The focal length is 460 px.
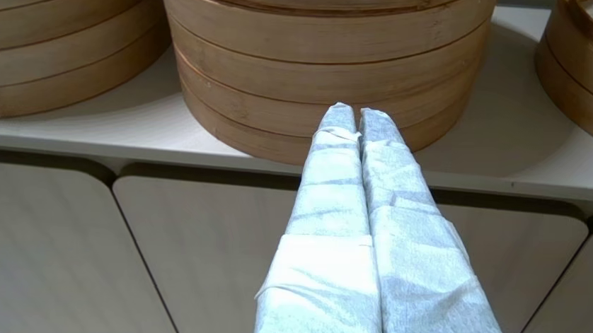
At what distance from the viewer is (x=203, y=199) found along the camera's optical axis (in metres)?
0.45

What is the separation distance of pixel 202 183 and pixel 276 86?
0.507 feet

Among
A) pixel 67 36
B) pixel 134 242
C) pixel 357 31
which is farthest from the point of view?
pixel 134 242

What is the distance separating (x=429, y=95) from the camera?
33.6 cm

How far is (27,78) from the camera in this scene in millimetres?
399

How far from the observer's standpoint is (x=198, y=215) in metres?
0.47

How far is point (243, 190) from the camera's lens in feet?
1.41

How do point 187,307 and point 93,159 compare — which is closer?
point 93,159

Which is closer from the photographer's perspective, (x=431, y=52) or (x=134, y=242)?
(x=431, y=52)

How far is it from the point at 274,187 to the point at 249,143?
0.07 metres

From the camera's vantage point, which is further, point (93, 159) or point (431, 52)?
point (93, 159)

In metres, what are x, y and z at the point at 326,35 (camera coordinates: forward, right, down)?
(0.279, 0.019, -0.081)

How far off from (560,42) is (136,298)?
1.939 ft

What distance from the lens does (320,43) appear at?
0.929 ft

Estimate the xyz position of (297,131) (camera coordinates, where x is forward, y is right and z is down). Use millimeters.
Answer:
(345, 1, -26)

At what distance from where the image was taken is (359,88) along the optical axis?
0.31 metres

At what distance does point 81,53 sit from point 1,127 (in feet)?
0.35

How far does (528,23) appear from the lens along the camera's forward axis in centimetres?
48.2

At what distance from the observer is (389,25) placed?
27.6 cm

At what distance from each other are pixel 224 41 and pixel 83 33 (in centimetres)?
16.3

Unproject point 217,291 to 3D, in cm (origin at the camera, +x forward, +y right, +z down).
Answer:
(59.7, -9.9, 15.8)

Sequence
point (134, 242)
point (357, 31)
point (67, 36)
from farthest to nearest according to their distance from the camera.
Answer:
point (134, 242) > point (67, 36) > point (357, 31)

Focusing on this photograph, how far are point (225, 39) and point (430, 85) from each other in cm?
14.9
